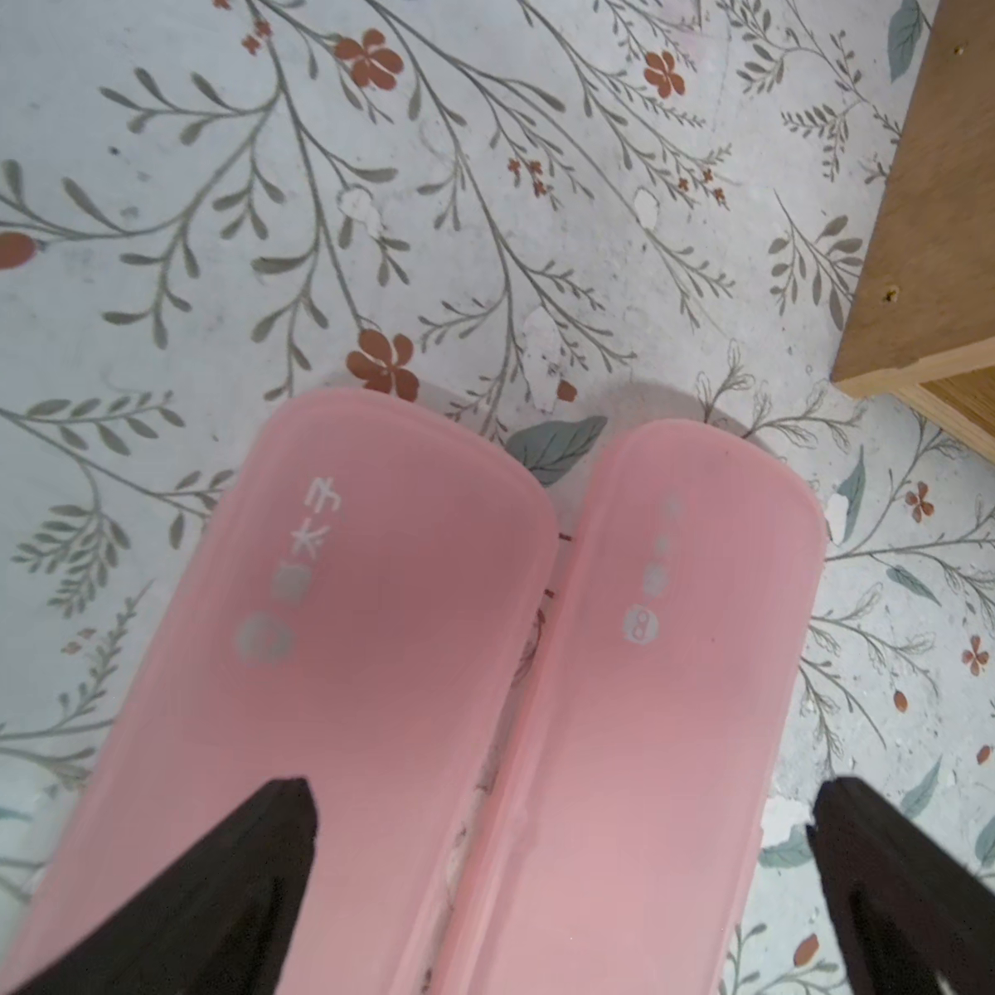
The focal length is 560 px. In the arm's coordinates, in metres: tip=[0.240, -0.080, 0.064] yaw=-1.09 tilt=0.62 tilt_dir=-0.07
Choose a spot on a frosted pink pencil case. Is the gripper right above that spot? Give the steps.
Frosted pink pencil case: at (603, 893)
Where the gripper would land: (515, 717)
Offset right in the image ≈ 0.021 m
Offset up in the image ≈ -0.042 m
Image right, in the arm's axes = (cos(yaw), sin(yaw)) = (cos(-1.09), sin(-1.09)) = (0.462, -0.887)
Image up, in the arm's axes = (-sin(yaw), cos(yaw)) = (0.887, 0.462)
Move = offset right * image right + offset up * image up = 0.021 * (0.462, -0.887) + (-0.042) * (0.887, 0.462) = (-0.028, -0.038) m
Target = tip + move = (0.240, -0.080) + (-0.028, -0.038) = (0.212, -0.118) m
Distance to move = sqrt((-0.028)^2 + (-0.038)^2) = 0.047 m
Lined up (within 0.02 m)? 0.047 >= 0.02, so no
